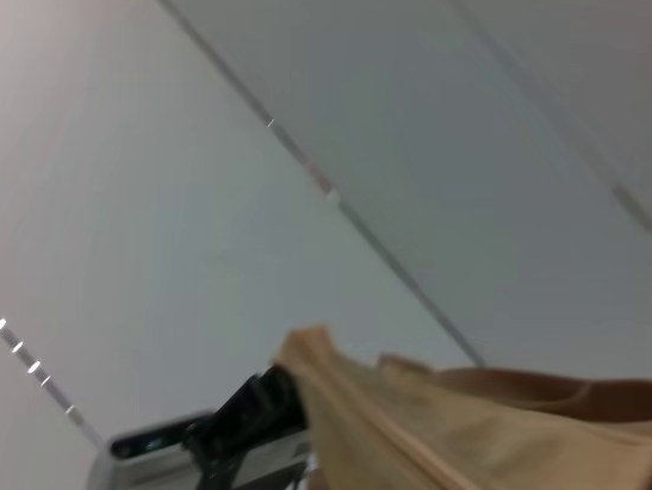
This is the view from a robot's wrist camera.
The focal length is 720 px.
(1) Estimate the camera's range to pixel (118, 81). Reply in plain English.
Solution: From the viewpoint of this photo, pixel (118, 81) is 92.8 cm away.
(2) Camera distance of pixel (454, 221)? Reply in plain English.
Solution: The image puts pixel (454, 221) at a depth of 81.3 cm.
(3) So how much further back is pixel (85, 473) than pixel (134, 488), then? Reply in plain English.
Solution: Pixel (85, 473) is farther from the camera than pixel (134, 488) by 33.1 cm.
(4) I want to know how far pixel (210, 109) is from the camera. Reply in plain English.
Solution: The camera sees pixel (210, 109) at a depth of 94.6 cm.
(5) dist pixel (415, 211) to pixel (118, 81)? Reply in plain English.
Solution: The Euclidean distance from pixel (415, 211) to pixel (118, 81) measures 41.1 cm.
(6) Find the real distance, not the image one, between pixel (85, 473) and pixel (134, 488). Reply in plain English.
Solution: The straight-line distance between pixel (85, 473) and pixel (134, 488) is 37.1 cm.
